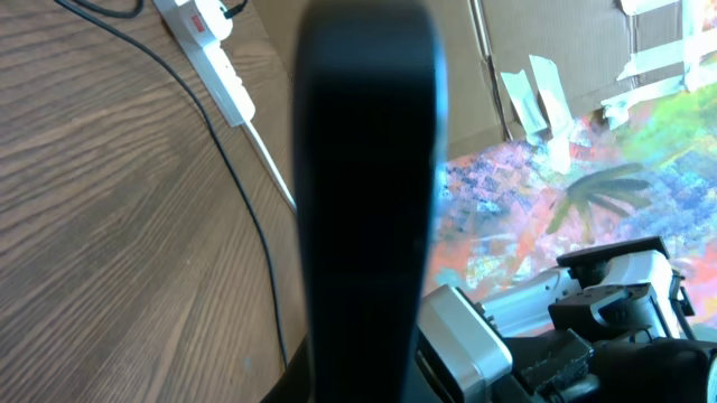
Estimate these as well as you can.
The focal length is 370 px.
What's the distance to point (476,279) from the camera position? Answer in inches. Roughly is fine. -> Approx. 46 inches
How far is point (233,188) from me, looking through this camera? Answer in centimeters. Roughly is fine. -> Approx. 44 centimeters
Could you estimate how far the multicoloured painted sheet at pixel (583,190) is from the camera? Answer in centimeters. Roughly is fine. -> Approx. 99 centimeters
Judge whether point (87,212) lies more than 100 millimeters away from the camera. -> Yes
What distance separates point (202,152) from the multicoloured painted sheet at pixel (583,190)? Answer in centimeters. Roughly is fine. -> Approx. 99 centimeters
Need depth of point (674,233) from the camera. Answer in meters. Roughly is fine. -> Approx. 1.05 meters
